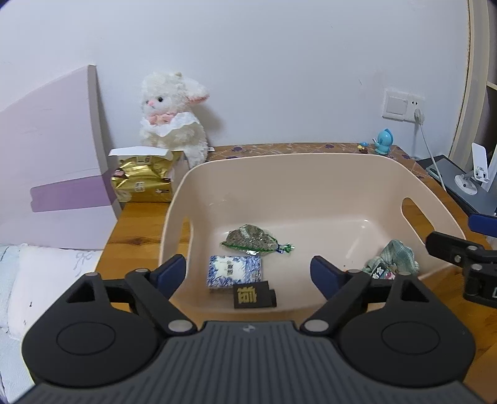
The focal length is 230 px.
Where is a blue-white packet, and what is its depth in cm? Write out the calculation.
Location: (234, 270)
Endpoints: (208, 272), (261, 271)
Size in the image = √((261 − 208)² + (272 − 271)²) = 53 px
Actual size ≈ 6.3 cm
Distance from the camera = focal length × actual size / size in the image = 230 × 6.3 / 53 = 27.3 cm
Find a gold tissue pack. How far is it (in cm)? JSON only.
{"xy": [143, 180], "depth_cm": 39.8}
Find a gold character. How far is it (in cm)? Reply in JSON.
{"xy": [253, 295], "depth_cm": 22.6}
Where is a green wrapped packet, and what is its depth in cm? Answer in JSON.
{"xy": [251, 239], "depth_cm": 30.4}
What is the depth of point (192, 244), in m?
0.258
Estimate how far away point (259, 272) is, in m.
0.266
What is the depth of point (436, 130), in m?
0.588
